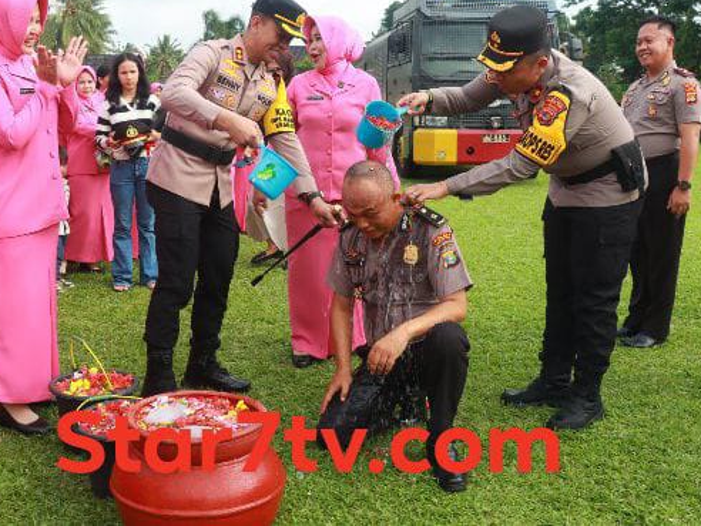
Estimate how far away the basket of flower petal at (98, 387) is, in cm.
333.4
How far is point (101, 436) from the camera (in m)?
2.96
